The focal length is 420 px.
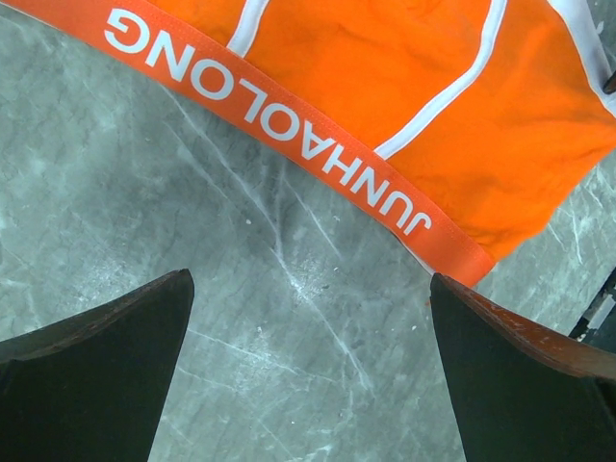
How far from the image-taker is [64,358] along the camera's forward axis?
0.080 metres

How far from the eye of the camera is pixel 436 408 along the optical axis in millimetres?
279

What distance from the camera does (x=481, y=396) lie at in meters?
0.098

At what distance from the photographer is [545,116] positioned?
0.255 metres

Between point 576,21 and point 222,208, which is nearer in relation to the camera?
point 222,208

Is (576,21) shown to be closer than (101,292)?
No

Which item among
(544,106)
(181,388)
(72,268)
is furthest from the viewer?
(544,106)

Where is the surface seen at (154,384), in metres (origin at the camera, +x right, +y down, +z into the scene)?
(-0.044, 0.044, 0.120)

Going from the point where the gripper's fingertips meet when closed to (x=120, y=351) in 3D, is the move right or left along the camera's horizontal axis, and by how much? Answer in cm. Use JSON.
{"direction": "left", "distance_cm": 4.6}

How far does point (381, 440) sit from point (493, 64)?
9.70 inches

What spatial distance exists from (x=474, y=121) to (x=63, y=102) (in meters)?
0.218

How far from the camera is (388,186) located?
236 mm

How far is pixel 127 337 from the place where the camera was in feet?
0.339

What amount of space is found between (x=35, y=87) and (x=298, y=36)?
0.409 feet

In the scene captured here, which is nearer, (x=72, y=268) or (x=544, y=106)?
(x=72, y=268)

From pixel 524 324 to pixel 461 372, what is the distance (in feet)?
0.090

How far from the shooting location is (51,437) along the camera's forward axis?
77 millimetres

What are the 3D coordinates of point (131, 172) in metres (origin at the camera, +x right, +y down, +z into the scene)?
(-0.087, -0.029, 0.209)

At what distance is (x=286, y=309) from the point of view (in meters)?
0.240

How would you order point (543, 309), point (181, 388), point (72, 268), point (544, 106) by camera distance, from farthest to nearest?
point (543, 309) → point (544, 106) → point (181, 388) → point (72, 268)

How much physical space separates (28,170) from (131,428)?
0.482ft

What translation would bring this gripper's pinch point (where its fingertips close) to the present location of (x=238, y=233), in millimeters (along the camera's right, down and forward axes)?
(-38, -17, 77)

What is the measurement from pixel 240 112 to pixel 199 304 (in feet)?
0.340

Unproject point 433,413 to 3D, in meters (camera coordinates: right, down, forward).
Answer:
(0.086, 0.125, 0.279)

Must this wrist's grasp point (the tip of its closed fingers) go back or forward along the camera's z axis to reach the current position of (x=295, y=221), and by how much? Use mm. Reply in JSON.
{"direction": "forward", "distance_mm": 84}

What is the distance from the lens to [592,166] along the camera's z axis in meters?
0.273

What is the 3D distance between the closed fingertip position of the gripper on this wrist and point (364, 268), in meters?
0.105
